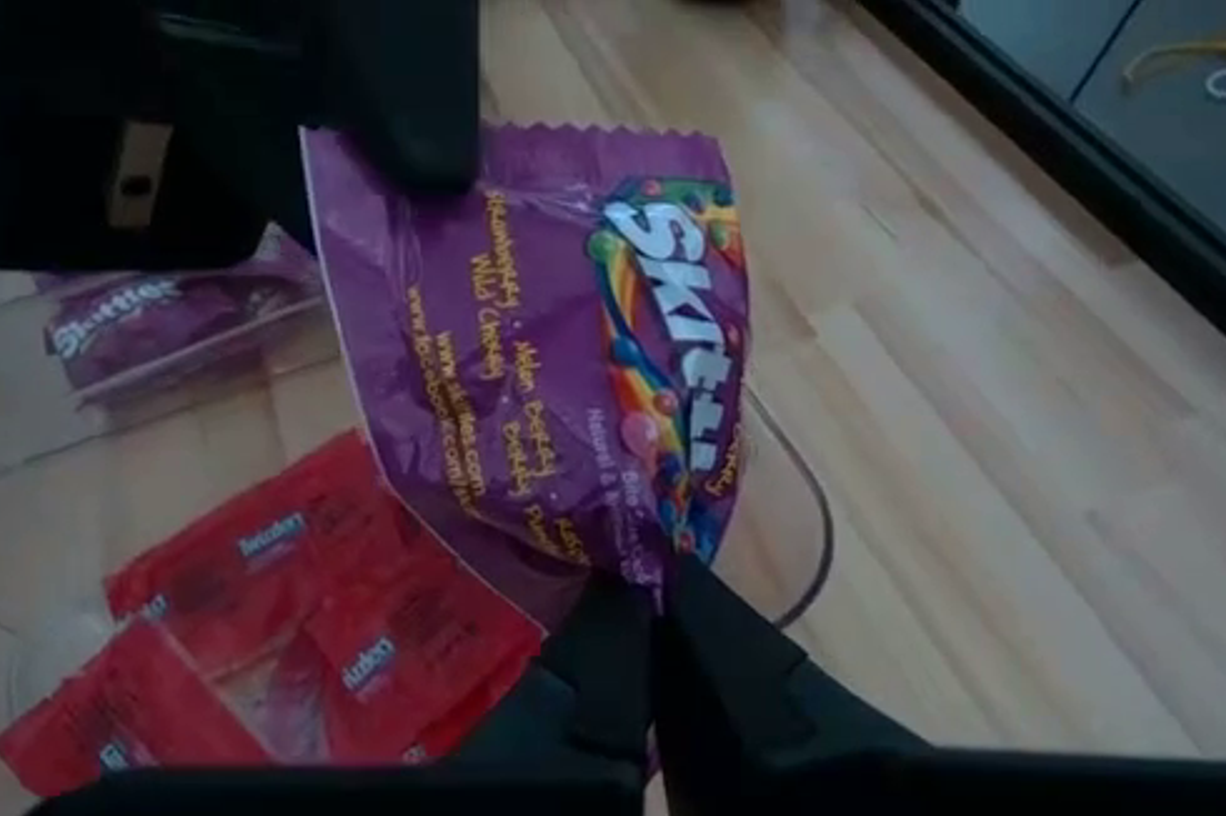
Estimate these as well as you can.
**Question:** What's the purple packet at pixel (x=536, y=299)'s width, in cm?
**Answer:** Roughly 4.8 centimetres.

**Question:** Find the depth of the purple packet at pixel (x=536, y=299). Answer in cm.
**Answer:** Roughly 10.0 centimetres from the viewpoint.

